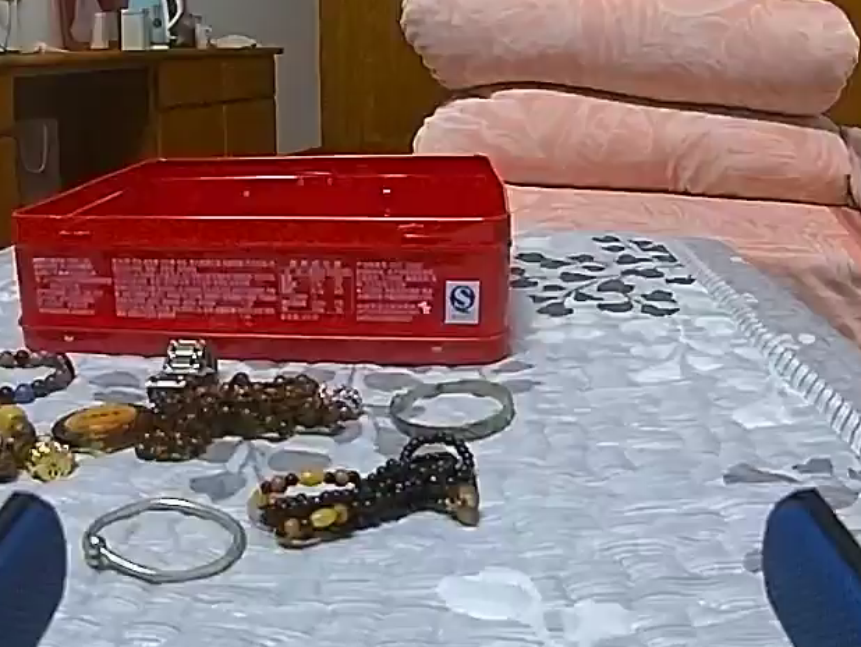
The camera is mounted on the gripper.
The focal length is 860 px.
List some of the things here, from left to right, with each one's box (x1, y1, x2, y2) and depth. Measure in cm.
red box: [14, 155, 510, 365]; 38.2 cm
beaded bracelet: [134, 372, 365, 462]; 30.4 cm
beaded bracelet: [251, 432, 479, 548]; 27.2 cm
pink folded blanket: [414, 89, 853, 205]; 116.5 cm

